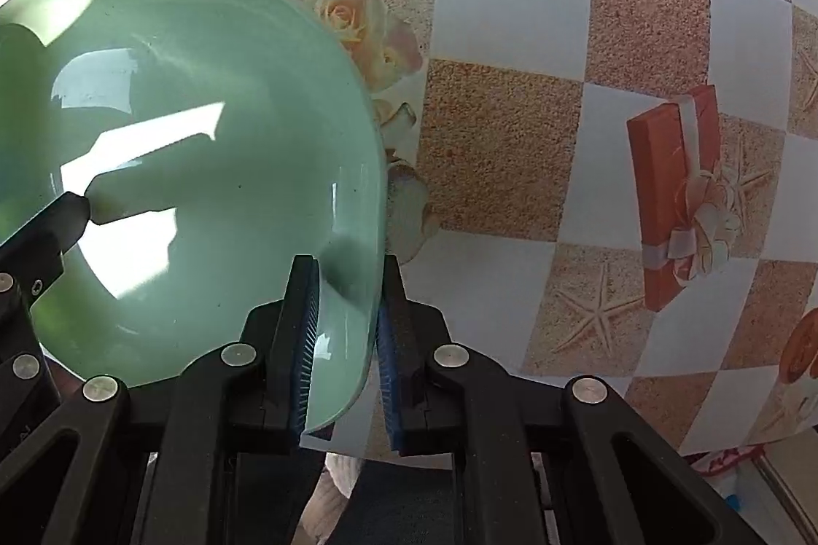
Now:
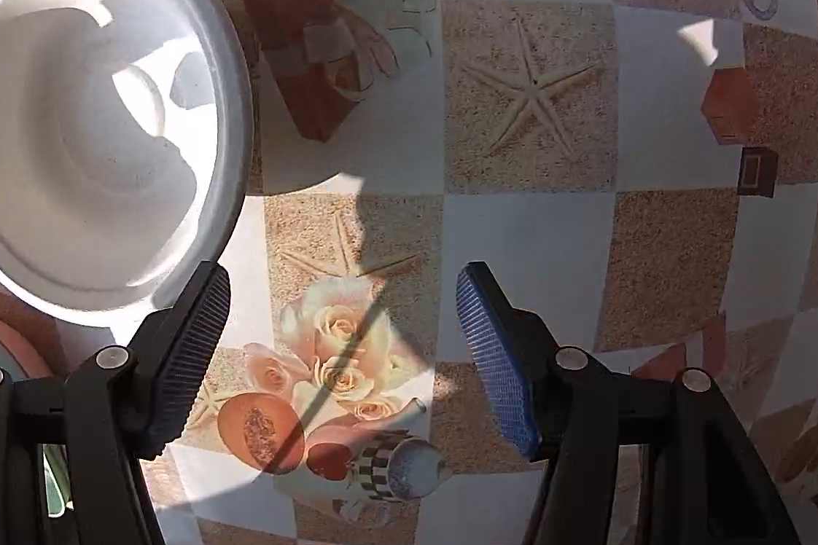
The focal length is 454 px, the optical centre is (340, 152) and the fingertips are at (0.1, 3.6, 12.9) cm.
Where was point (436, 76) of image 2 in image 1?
out of view
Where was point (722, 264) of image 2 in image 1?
[703, 30]
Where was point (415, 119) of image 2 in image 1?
out of view
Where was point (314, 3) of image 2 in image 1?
out of view
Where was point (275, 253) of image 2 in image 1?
out of view
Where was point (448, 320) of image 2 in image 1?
[443, 12]
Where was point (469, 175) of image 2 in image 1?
out of view
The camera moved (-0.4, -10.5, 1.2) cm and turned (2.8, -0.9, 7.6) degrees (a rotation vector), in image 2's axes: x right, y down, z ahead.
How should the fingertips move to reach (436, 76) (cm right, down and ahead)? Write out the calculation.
Match in image 1: out of view, so can't triangulate
Estimated depth ~ 13.7 cm
Right of the camera = (x - centre x) * depth / focal length = (436 - 340) * 13.7 / 454 = 2.9 cm
Down from the camera = (y - centre y) * depth / focal length = (76 - 152) * 13.7 / 454 = -2.3 cm
From the fingertips = (right, down, depth) - fingertips = (2.9, -2.3, 13.7) - (0.1, 3.6, 12.9) = (2.8, -5.9, 0.8) cm
Between the fingers? no
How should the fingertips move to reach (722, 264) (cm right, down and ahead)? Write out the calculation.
Match in image 1: (703, 30)
Lens distortion: too large to triangulate
Estimated depth ~ 12.5 cm
Right of the camera ~ 14.9 cm
Down from the camera ~ 4.3 cm
From the fingertips = (right, down, depth) - fingertips = (14.9, 4.3, 12.5) - (0.1, 3.6, 12.9) = (14.8, 0.7, -0.4) cm
Between the fingers? no
